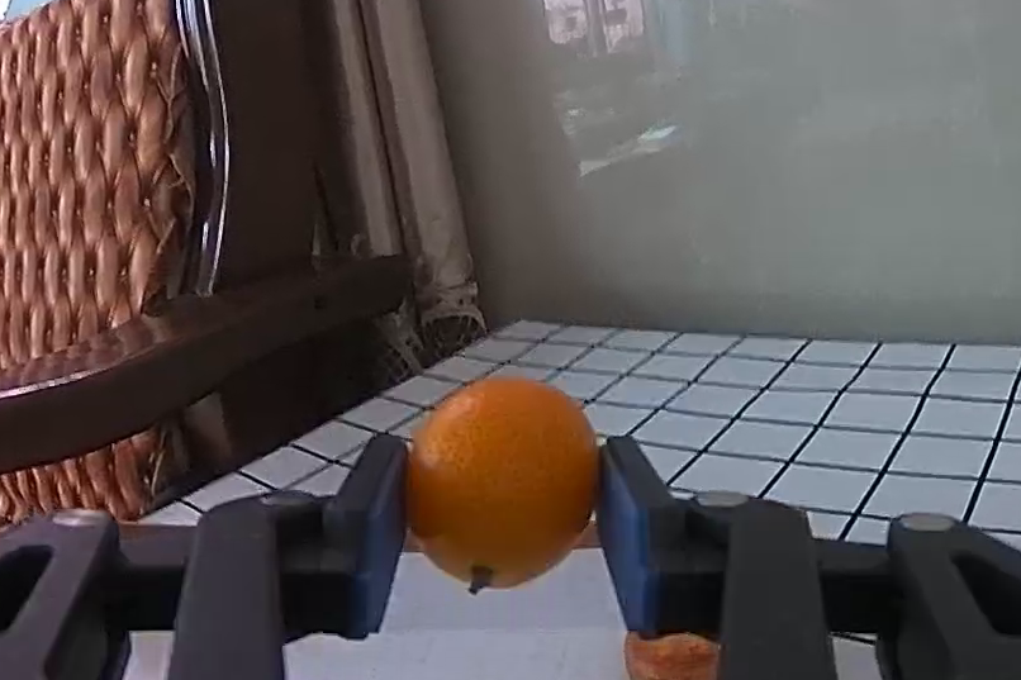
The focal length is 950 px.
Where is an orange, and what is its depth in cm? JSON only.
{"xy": [500, 470], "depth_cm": 12.6}
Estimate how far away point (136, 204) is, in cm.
68.2
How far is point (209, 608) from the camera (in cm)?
7.1
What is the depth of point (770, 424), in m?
0.468
